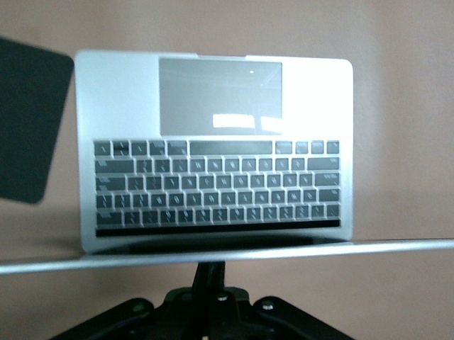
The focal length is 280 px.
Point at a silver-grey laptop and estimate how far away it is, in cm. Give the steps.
Position in the image: (206, 150)
Edges: (79, 151), (351, 141)
Size in the image = sqrt((351 - 79)^2 + (151 - 141)^2) = 272 px
True size ≈ 30.3 cm
Distance = focal length * true size / size in the image = 280 * 30.3 / 272 = 31.2 cm
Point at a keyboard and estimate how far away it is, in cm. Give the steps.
Position in the image: (154, 184)
Edges: (96, 187), (340, 181)
Size in the image = sqrt((340 - 96)^2 + (187 - 181)^2) = 244 px
True size ≈ 27.2 cm
Distance = focal length * true size / size in the image = 280 * 27.2 / 244 = 31.2 cm
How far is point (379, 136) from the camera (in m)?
0.330
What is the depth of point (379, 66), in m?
0.327
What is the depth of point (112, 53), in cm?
28.7
